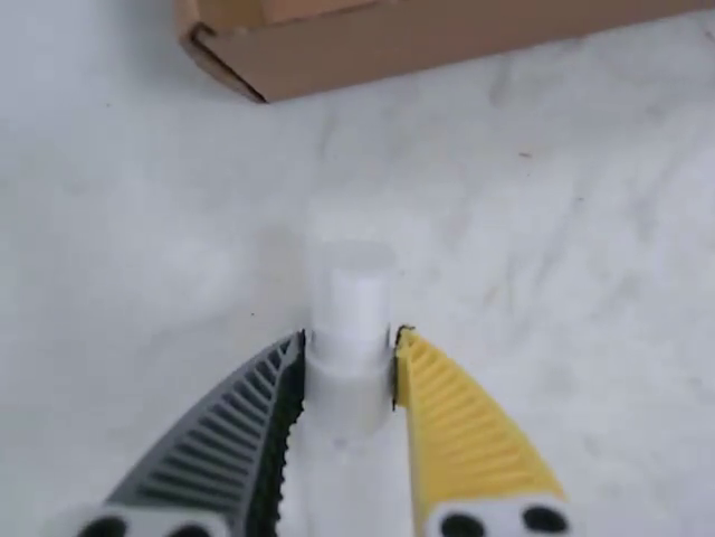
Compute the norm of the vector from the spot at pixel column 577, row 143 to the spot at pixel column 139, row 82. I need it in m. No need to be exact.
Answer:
0.16
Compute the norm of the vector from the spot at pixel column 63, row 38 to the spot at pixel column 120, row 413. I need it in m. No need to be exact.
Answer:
0.14
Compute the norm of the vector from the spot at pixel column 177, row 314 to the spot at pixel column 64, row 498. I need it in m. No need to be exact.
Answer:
0.08
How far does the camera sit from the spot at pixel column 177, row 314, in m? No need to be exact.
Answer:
0.18
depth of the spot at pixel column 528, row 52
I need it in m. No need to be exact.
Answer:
0.17
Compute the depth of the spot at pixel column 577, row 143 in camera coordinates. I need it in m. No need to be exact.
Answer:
0.17
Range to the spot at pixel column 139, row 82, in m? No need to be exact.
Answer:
0.19
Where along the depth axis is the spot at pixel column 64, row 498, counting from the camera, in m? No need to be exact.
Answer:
0.18
